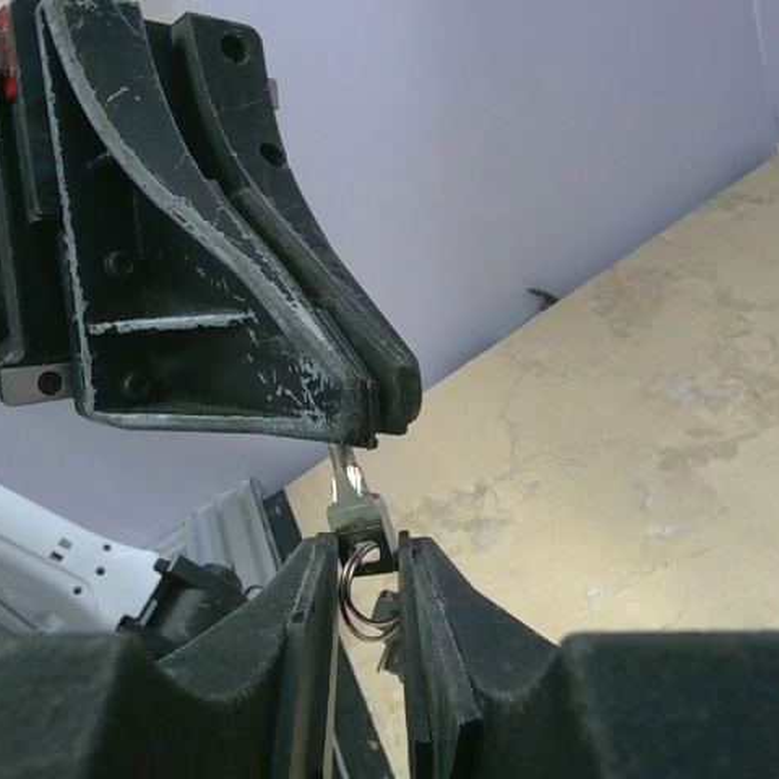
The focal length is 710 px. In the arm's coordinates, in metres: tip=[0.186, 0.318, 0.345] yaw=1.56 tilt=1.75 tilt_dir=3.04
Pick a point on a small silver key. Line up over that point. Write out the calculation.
Small silver key: at (356, 515)
Where the gripper would land: (370, 524)
Offset right in the picture: about 0.001 m
Offset up in the picture: about -0.004 m
Picture right, in the arm's axes = (cos(yaw), sin(yaw)) = (cos(1.56), sin(1.56)) = (0.011, 1.000)
Picture up, in the arm's axes = (-sin(yaw), cos(yaw)) = (-1.000, 0.011)
Move = offset right * picture right + offset up * picture up = 0.001 * (0.011, 1.000) + (-0.004) * (-1.000, 0.011) = (0.004, 0.001) m
Goal = tip + move = (0.186, 0.318) + (0.004, 0.001) = (0.190, 0.319) m
Distance to move = sqrt(0.004^2 + 0.001^2) = 0.004 m
Lined up before moving (within 0.02 m)? 0.004 < 0.02, so yes
